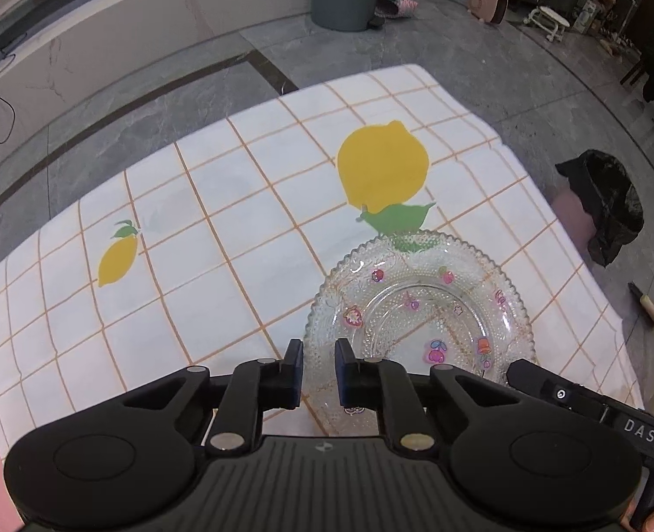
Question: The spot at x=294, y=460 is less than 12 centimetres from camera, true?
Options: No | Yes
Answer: Yes

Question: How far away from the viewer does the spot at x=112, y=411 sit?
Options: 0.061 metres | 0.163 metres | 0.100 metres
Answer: 0.061 metres

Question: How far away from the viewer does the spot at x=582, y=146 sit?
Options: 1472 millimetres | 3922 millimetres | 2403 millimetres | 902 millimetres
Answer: 902 millimetres

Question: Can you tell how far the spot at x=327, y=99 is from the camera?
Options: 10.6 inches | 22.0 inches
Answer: 10.6 inches

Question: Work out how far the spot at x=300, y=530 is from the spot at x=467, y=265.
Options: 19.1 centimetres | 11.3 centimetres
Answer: 19.1 centimetres

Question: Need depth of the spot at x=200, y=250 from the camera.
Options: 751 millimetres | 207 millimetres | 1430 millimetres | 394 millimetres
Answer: 207 millimetres

